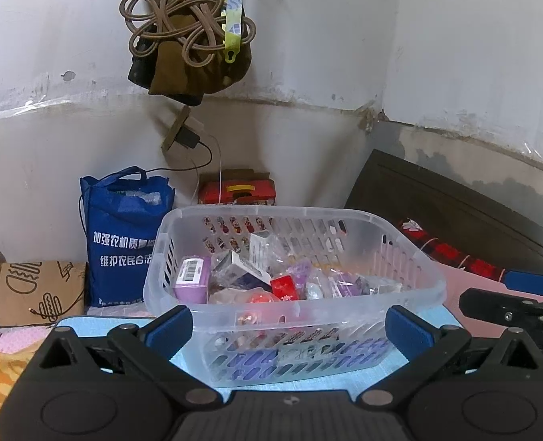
How far back from the lens is the point at 46,220?
0.694 m.
the depth at the point at 505,36?
0.668 m.
How far is the brown paper bag at 35,293 away from the red carton at 237,193?
0.731 m.
Give an estimate of the distance between the pale blue mat at 360,381 and the yellow-green strap at 233,9.
0.674 m.
If I'm looking through this camera, how far away is the red carton at 237,193?
0.984 m.
How far is the blue shopping bag at 123,237 from where the picture was taken?
0.708 m.
Say which is more distant from the camera: the purple box at 193,279 or the yellow-green strap at 233,9.
The yellow-green strap.
depth from camera for the pale blue mat at 360,381
0.290 m.
